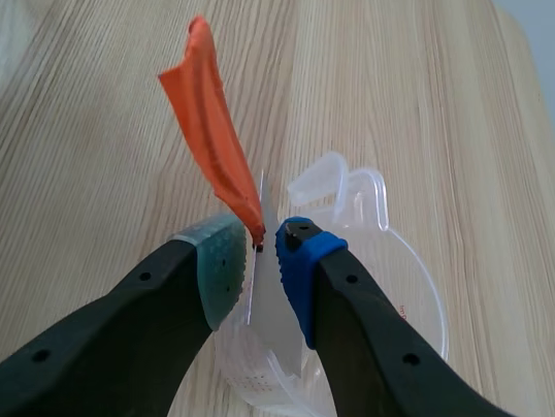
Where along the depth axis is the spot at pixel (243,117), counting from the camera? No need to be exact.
That's 30 cm.
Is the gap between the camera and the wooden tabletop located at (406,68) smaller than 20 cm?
no
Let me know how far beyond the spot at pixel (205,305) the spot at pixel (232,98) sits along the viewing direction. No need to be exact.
Something like 19 cm.
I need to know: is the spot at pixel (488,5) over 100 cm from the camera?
no
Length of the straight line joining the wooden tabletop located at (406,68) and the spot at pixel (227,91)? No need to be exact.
My estimate is 22 cm.
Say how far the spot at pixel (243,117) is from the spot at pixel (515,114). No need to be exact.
It's about 39 cm.
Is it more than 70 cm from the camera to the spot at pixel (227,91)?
no
